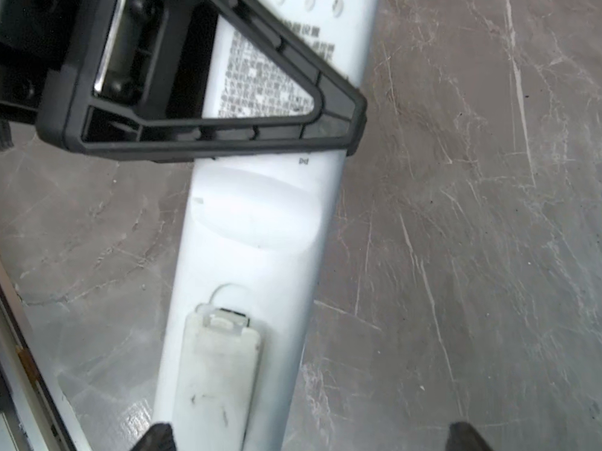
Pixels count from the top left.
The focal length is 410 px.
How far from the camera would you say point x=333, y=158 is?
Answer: ~126mm
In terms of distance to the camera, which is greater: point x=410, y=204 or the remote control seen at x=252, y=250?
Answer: point x=410, y=204
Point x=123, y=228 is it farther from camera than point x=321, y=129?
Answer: yep
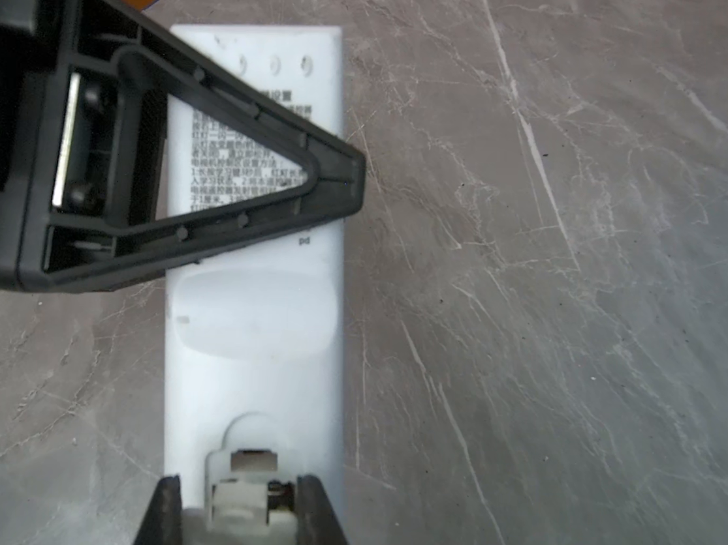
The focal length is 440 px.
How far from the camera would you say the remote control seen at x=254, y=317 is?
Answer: ~111mm
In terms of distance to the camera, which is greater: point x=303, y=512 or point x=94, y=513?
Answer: point x=94, y=513
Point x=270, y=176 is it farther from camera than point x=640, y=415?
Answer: nope
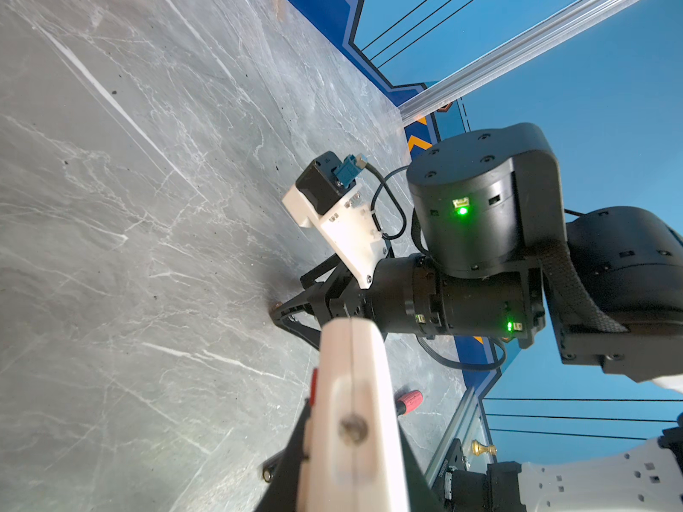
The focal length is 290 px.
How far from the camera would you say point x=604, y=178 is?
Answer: ~598mm
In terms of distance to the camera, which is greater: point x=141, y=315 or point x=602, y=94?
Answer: point x=602, y=94
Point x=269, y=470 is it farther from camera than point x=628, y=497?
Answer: nope
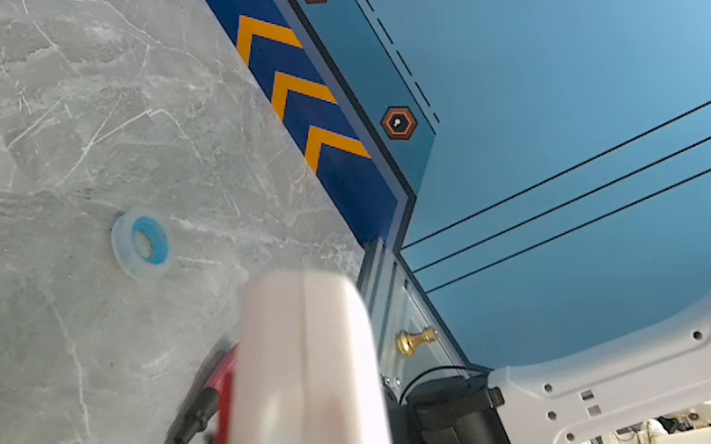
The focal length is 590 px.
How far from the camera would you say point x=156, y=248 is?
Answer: ~442mm
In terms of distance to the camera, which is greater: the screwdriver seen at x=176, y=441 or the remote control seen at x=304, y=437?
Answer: the screwdriver
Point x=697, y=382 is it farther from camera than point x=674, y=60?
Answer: nope
